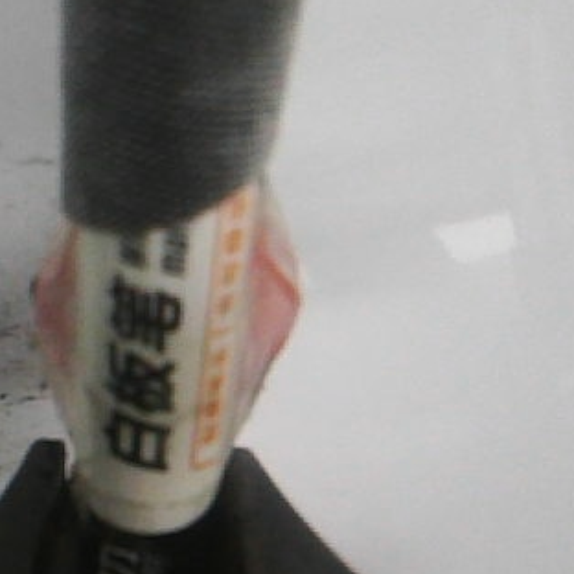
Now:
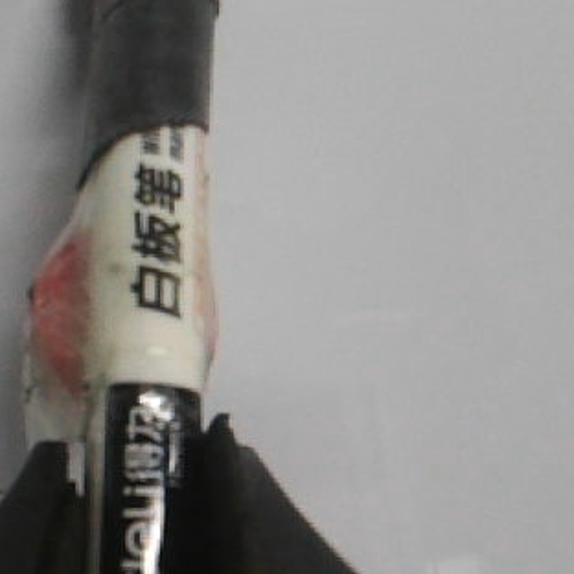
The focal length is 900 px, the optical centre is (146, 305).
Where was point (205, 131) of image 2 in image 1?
moved
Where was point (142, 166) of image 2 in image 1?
moved
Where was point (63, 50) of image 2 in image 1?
out of view
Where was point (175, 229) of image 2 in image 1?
moved
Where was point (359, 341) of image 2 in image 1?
out of view
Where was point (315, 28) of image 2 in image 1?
out of view
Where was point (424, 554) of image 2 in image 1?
out of view
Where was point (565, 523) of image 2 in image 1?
out of view
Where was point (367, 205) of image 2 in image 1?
out of view
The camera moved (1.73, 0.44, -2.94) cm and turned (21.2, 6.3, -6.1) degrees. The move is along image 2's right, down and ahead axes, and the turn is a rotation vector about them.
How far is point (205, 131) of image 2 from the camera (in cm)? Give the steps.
Match in image 1: it moved, so can't triangulate
Estimated depth ≈ 13.5 cm
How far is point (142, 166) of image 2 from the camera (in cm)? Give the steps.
Match in image 1: it moved, so can't triangulate
Estimated depth ≈ 12.9 cm
